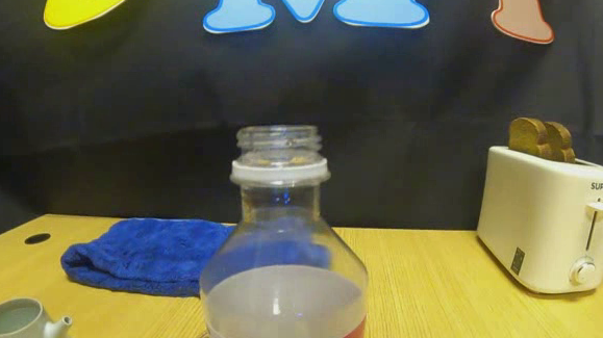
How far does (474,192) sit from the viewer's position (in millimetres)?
476

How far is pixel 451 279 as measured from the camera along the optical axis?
33.3cm

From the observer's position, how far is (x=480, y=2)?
434 millimetres

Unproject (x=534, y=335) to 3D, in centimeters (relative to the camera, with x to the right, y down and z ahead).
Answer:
(21.6, 15.8, 20.9)

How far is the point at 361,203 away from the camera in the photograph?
506mm

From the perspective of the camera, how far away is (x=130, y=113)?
1.745 ft

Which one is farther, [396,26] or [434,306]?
[396,26]

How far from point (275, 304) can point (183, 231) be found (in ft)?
1.286

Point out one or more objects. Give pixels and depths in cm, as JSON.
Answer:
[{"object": "white toaster", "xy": [551, 219], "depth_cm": 25.9}]

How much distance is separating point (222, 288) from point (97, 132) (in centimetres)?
59.7

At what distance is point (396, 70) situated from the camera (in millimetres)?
469

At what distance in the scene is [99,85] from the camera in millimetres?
530

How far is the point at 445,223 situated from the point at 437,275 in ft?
0.547

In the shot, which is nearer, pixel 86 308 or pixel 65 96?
pixel 86 308

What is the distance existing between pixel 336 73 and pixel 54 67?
0.580 metres

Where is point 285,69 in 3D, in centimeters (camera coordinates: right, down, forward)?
(-2.3, -17.5, 48.8)

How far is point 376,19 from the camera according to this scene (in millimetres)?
459

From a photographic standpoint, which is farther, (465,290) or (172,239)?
(172,239)
